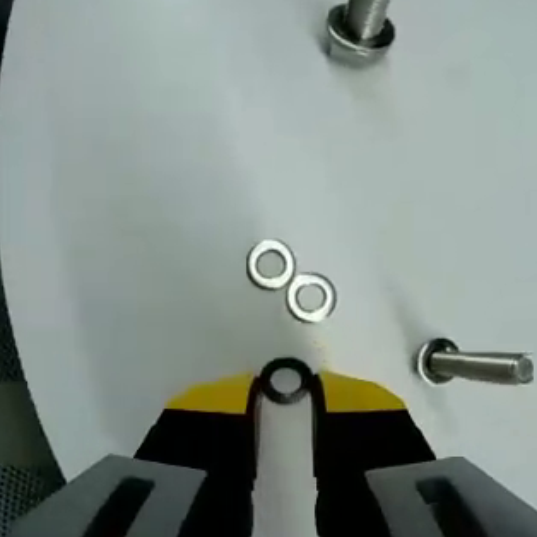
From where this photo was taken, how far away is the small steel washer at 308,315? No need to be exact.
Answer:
5 in
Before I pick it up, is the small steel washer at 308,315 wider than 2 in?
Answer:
no
